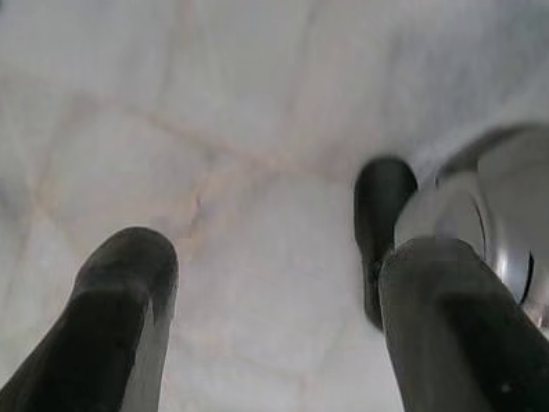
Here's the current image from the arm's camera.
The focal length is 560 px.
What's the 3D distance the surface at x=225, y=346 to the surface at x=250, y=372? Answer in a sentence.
The distance from the surface at x=225, y=346 to the surface at x=250, y=372 is 4.2 cm.
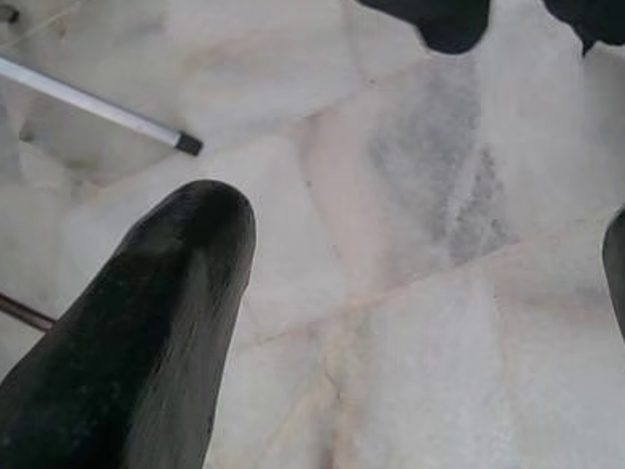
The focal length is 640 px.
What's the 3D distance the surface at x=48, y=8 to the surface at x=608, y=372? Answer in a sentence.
The distance from the surface at x=48, y=8 to the surface at x=608, y=372 is 100.4 cm.
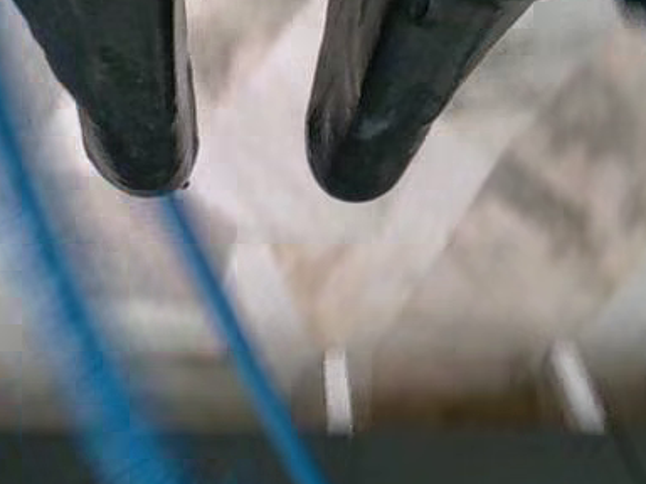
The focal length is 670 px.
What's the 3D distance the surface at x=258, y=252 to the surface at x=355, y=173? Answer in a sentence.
The distance from the surface at x=258, y=252 to the surface at x=355, y=173 is 94.4 cm.
